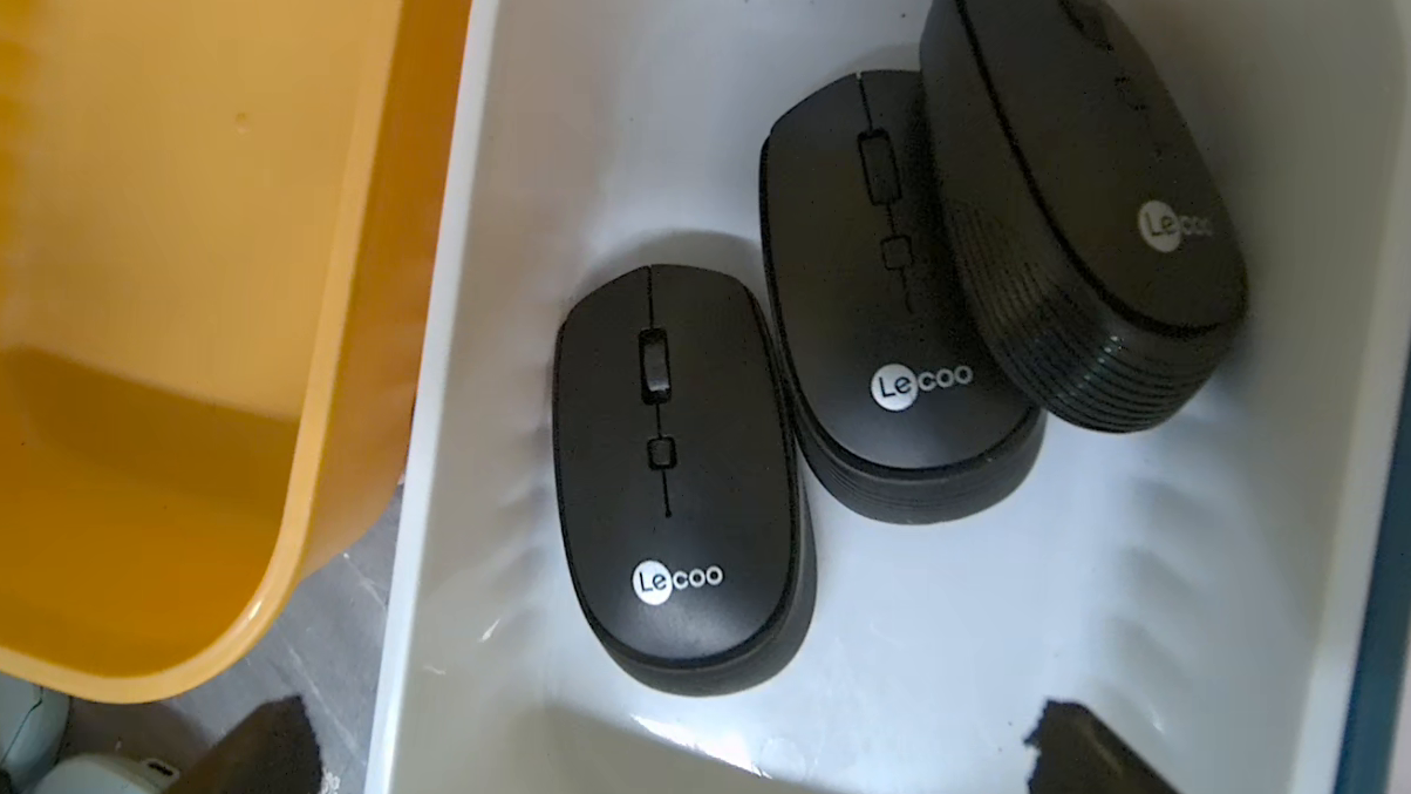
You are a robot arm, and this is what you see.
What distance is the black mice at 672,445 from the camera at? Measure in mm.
approximately 182 mm
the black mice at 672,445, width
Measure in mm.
approximately 56 mm
